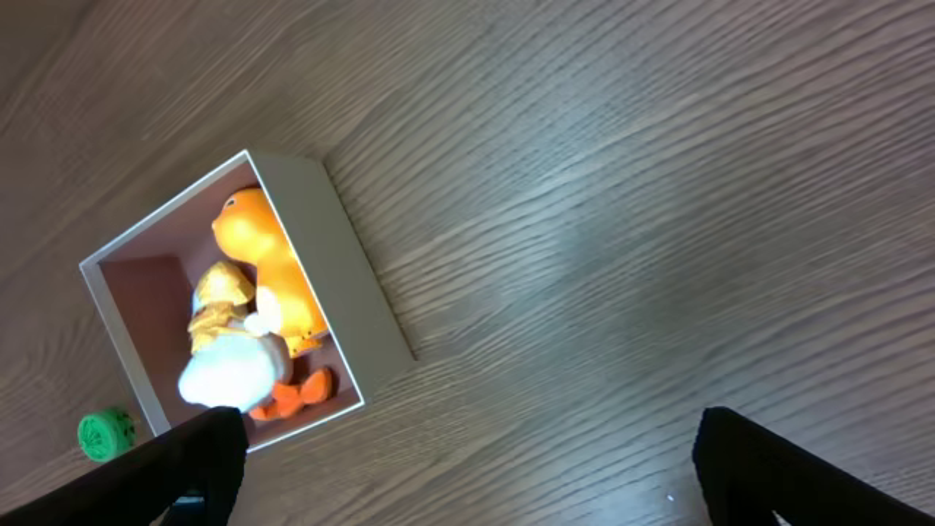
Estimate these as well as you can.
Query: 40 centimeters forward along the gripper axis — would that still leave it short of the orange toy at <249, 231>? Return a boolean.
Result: False
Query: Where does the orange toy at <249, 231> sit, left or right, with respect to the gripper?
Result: left
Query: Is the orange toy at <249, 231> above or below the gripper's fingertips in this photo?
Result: Above
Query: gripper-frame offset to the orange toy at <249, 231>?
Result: 16.5 centimeters to the left, 5.8 centimeters down, 26.5 centimeters forward
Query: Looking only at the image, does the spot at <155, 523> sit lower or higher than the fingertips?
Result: Lower
